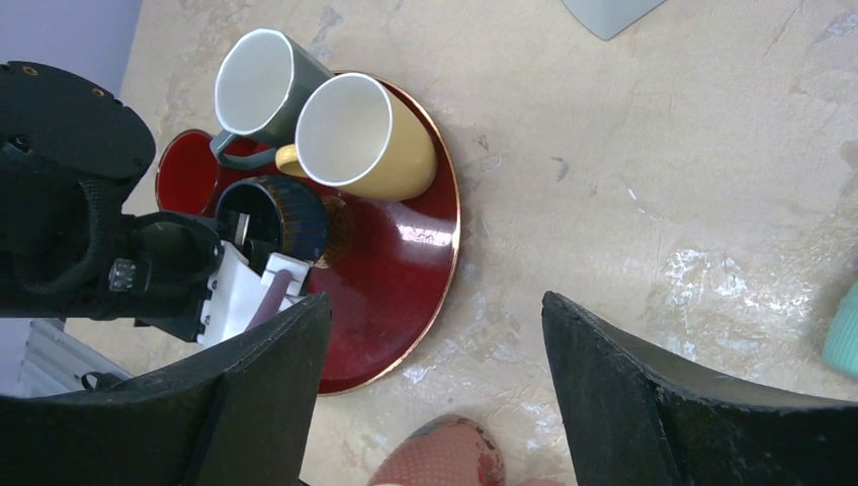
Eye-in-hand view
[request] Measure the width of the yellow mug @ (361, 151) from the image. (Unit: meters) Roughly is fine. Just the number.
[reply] 0.08
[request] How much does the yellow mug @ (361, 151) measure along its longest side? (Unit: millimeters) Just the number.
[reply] 108
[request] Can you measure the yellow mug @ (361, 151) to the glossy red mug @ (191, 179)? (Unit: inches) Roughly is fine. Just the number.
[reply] 7
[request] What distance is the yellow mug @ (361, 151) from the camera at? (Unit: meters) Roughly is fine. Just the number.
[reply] 0.34
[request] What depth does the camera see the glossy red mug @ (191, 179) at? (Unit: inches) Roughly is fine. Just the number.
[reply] 16
